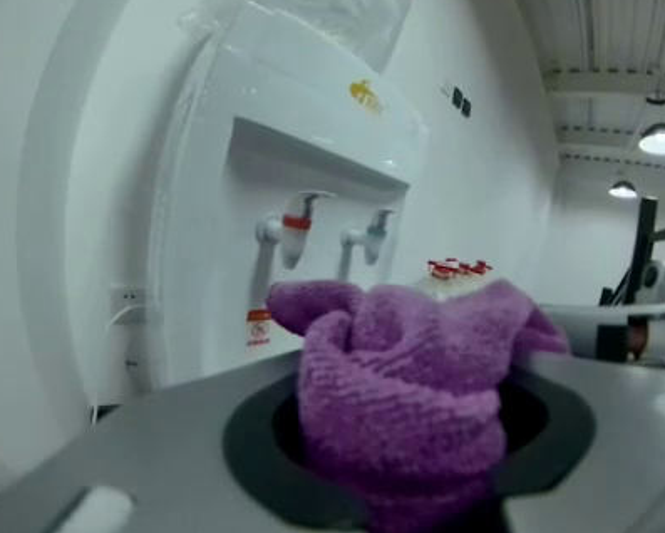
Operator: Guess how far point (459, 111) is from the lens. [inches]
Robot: 31.4 in.
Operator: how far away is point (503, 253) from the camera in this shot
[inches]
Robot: 59.6 in.
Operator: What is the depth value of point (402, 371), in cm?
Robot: 6.9 cm.
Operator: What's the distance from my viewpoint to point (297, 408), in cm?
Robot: 8.0 cm.
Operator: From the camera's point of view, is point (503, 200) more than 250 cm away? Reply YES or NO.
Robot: NO.
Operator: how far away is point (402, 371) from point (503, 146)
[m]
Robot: 1.532 m.
